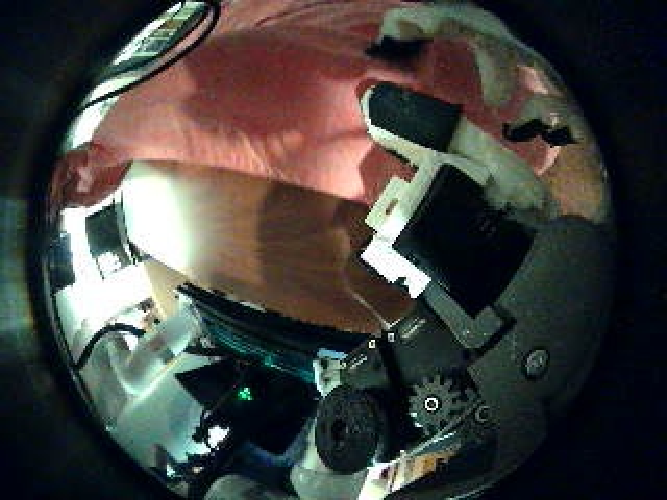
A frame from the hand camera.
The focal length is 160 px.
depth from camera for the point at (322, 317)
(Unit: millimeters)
115 millimetres.
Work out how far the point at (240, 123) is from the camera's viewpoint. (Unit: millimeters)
85 millimetres.
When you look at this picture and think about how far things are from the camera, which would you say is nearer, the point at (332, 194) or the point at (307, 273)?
The point at (332, 194).
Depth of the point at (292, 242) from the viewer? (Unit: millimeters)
101 millimetres.
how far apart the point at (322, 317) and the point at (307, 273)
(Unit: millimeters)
39 millimetres.
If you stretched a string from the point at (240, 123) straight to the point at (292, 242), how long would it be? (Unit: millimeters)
96 millimetres.
